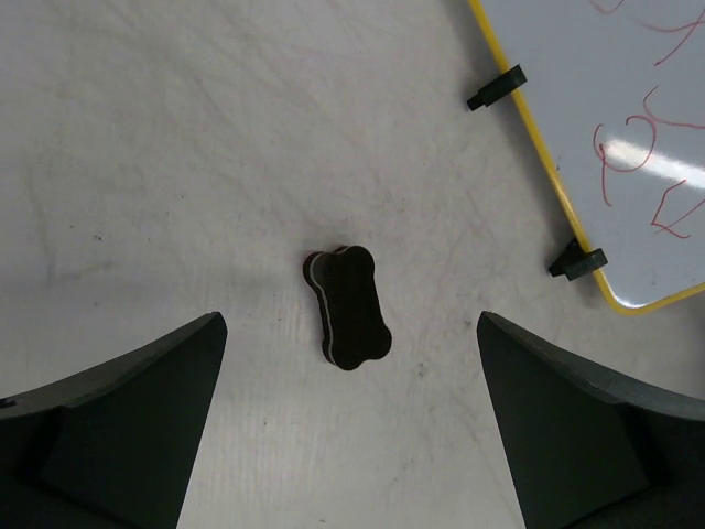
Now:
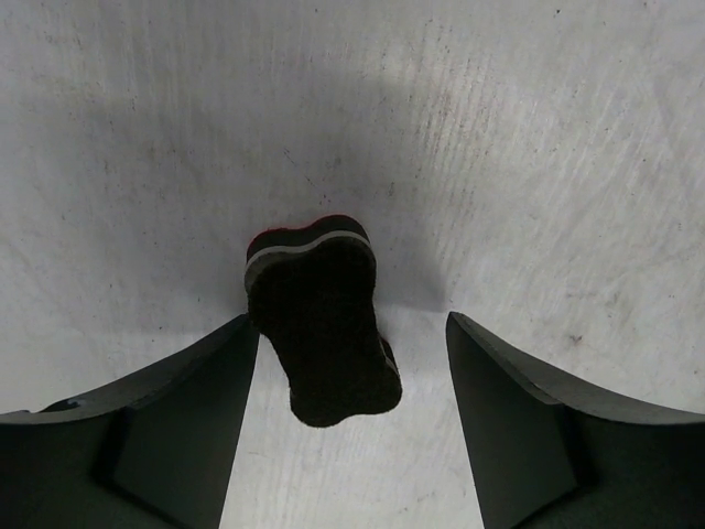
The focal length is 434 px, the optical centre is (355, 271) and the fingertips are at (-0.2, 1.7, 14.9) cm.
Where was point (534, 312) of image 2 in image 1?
[445, 305]
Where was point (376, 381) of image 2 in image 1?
[378, 333]
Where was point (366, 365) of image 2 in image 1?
[372, 322]
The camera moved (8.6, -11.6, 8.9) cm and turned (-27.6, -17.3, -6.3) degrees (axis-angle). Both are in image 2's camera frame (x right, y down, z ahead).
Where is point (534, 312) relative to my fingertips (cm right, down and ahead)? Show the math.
Same point in image 1: (445, 305)
Lens distortion: small
Without the rotation = (445, 305) rotated by (27.6, 17.3, 6.3) degrees = (621, 96)
Disparity in y = 96 - 312 = -216 px
Pixels from centre = 96 - 271 = -175 px
Depth = (focal length * move down - pixels from centre * move ahead) / disparity = (434 * (-11.6) - (-175) * 8.9) / (-216) = (-5034.4 - (-1557.5)) / (-216) = -3476.9 / (-216) = 16.1 cm
Right of the camera = (x - centre x) * depth / focal length = (534 - 355) * 16.1 / 434 = 6.6 cm
Down from the camera = (y - centre y) * depth / focal length = (312 - 271) * 16.1 / 434 = 1.5 cm
From the fingertips = (right, down, depth) - fingertips = (6.6, 1.5, 16.1) - (-0.2, 1.7, 14.9) = (6.8, -0.2, 1.2) cm
Between the fingers? no
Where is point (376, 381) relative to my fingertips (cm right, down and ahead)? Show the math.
Same point in image 1: (378, 333)
Lens distortion: small
Without the rotation = (378, 333) rotated by (27.6, 17.3, 6.3) degrees = (528, 124)
Disparity in y = 124 - 381 = -257 px
Pixels from centre = 124 - 271 = -147 px
Depth = (focal length * move down - pixels from centre * move ahead) / disparity = (434 * (-11.6) - (-147) * 8.9) / (-257) = (-5034.4 - (-1308.3)) / (-257) = -3726.1 / (-257) = 14.5 cm
Right of the camera = (x - centre x) * depth / focal length = (376 - 355) * 14.5 / 434 = 0.7 cm
Down from the camera = (y - centre y) * depth / focal length = (381 - 271) * 14.5 / 434 = 3.7 cm
From the fingertips = (right, down, depth) - fingertips = (0.7, 3.7, 14.5) - (-0.2, 1.7, 14.9) = (0.9, 2.0, -0.4) cm
Between the fingers? yes
